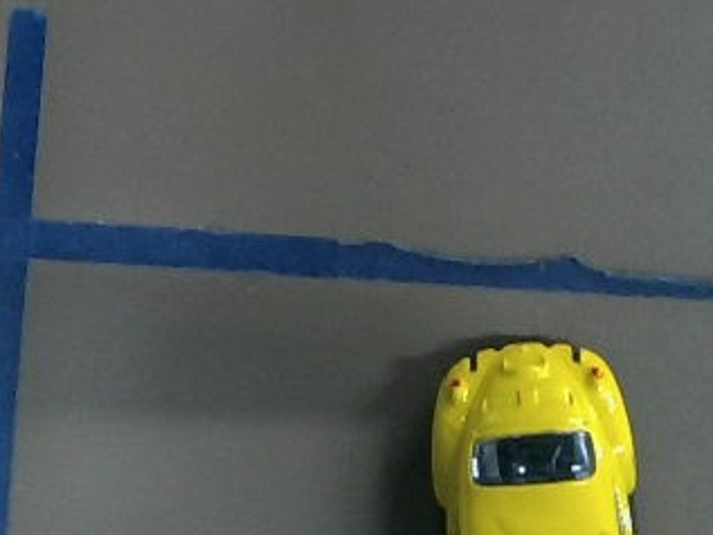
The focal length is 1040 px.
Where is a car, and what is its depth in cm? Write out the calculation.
Pixel: (534, 448)
Endpoints: (443, 508), (632, 498)
Span in pixels = sqrt((632 - 443)**2 + (508 - 498)**2) = 189 px
Physical span ~ 4.1 cm
Depth = focal length * physical span / span in pixels = 1040 * 4.1 / 189 = 22.6 cm
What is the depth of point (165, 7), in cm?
26.3
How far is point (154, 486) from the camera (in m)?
0.26
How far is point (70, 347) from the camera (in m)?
0.26
